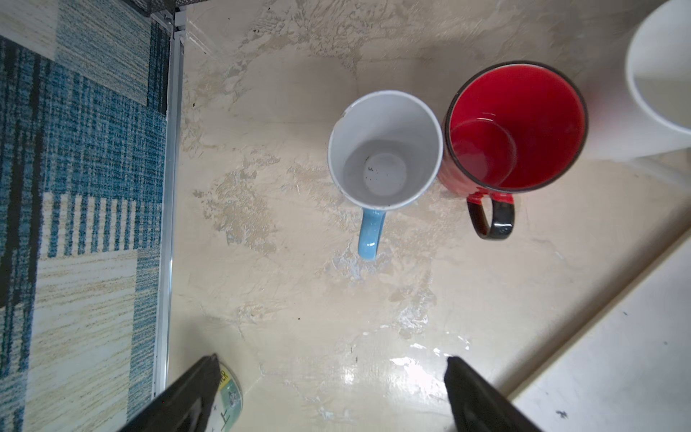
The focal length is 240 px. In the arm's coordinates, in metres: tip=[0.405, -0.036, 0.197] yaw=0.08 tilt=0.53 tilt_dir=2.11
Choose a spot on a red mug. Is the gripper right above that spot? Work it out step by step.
Red mug: pixel (515, 127)
Spot straight below the gripper: (370, 256)
Offset right in the picture: about 0.139 m
Offset up in the picture: about 0.122 m
Picture right, in the arm's axes = (cos(yaw), sin(yaw)) = (cos(0.08), sin(0.08)) = (0.997, 0.080)
Picture up, in the arm's axes = (-sin(yaw), cos(yaw)) = (-0.080, 0.997)
Move = offset right * picture right + offset up * picture up = 0.139 * (0.997, 0.080) + 0.122 * (-0.080, 0.997) = (0.129, 0.133) m
New position = tip + move = (0.405, -0.036) + (0.129, 0.133) = (0.534, 0.097) m
Distance to move = sqrt(0.129^2 + 0.133^2) = 0.185 m
Lined up (within 0.02 m)? 0.185 >= 0.02, so no
